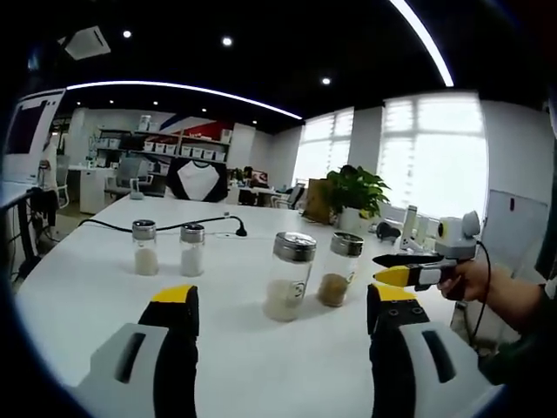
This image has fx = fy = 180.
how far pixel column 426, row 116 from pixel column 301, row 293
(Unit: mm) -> 2837 millimeters
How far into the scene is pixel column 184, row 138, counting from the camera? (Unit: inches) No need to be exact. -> 164 inches or so.
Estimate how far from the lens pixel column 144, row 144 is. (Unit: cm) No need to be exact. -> That's 359 centimeters.
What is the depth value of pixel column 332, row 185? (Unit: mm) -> Approximately 1015 millimeters.
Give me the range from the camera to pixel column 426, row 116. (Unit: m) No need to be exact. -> Roughly 1.75 meters from the viewpoint.
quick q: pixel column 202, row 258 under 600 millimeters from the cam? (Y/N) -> Y
